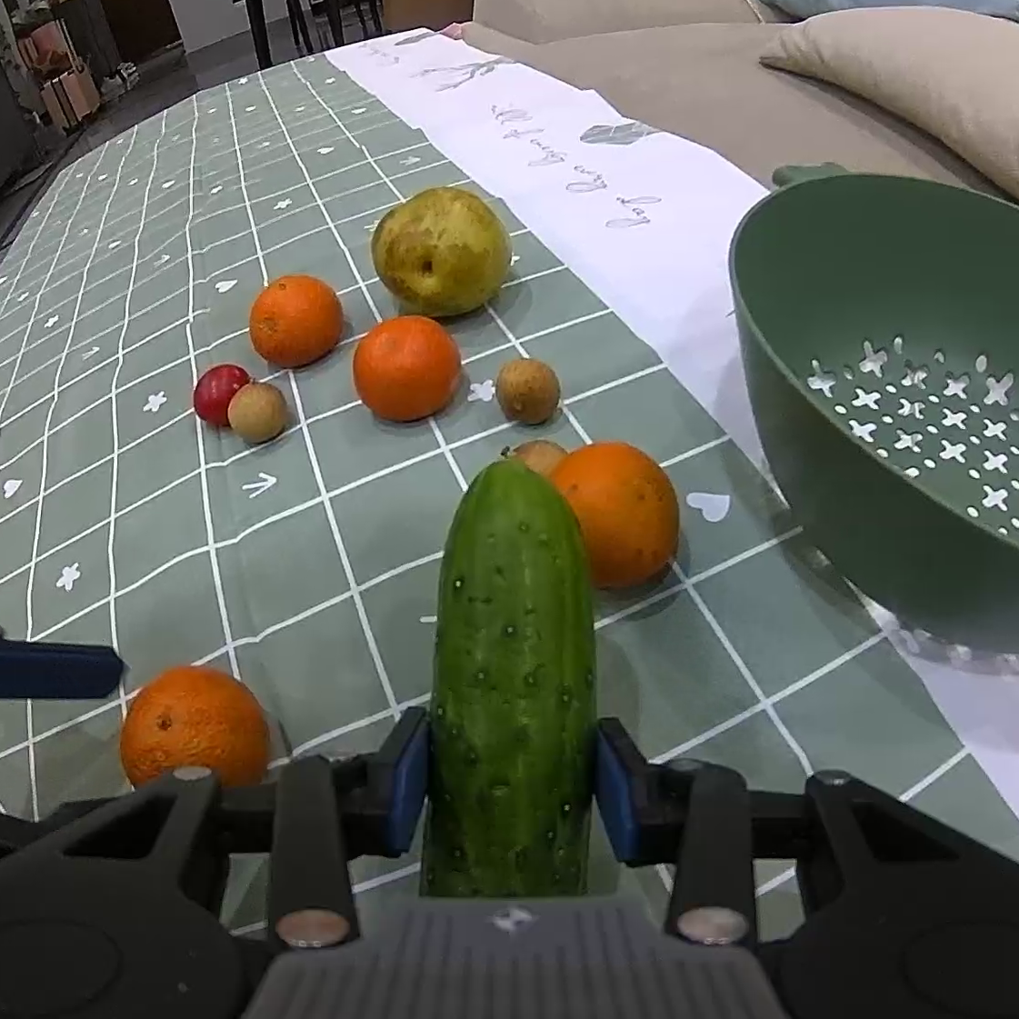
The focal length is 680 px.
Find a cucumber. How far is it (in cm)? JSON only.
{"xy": [512, 722], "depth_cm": 12.3}
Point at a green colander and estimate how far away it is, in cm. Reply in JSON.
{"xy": [1002, 439], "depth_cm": 22.7}
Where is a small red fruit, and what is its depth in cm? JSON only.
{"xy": [218, 382], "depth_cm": 27.1}
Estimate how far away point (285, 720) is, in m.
0.20
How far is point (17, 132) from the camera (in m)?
2.25
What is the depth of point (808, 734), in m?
0.18
